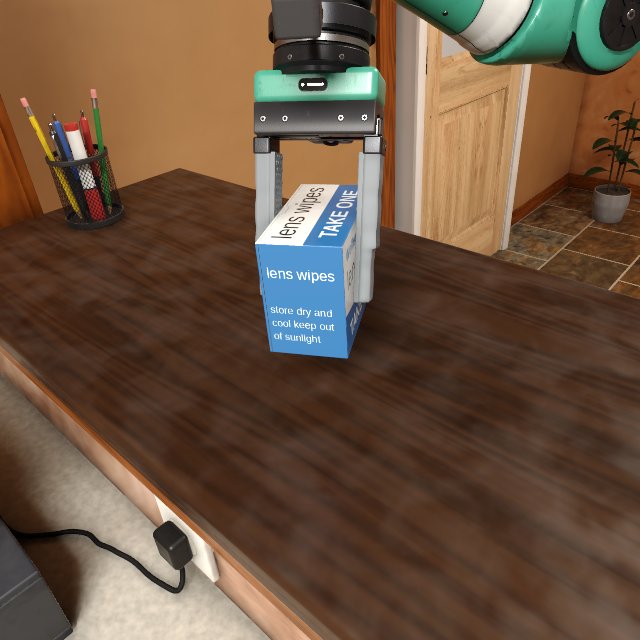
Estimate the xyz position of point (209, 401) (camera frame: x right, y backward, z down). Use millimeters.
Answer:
(-91, -458, 67)

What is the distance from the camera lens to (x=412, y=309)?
0.55 m

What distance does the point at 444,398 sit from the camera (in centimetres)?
44.2

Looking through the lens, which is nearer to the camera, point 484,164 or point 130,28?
point 130,28

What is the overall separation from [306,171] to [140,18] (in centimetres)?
70.0

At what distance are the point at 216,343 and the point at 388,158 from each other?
1.73m

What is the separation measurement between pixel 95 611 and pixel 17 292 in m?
0.37

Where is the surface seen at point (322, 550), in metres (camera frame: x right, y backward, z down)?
(0.002, -0.336, 0.140)

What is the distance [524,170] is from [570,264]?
2.160ft

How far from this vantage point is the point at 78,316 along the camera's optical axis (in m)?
0.59

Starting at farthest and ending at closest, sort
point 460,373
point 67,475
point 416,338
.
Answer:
point 67,475 → point 416,338 → point 460,373

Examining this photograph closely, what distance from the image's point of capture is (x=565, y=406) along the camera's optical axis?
42.5 cm

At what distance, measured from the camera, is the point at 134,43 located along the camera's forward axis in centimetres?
127.2

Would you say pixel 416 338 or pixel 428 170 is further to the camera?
pixel 428 170

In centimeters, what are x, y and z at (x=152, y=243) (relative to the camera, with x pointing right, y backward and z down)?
(-22.1, -73.1, -10.1)

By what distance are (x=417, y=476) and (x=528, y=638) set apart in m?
0.12

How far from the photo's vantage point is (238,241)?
0.72 metres

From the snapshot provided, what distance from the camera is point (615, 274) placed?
267.5cm

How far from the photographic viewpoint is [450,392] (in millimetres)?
447

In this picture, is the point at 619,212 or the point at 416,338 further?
the point at 619,212

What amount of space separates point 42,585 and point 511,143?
104.63 inches

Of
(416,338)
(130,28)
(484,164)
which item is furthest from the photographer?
(484,164)

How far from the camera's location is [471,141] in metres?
2.36
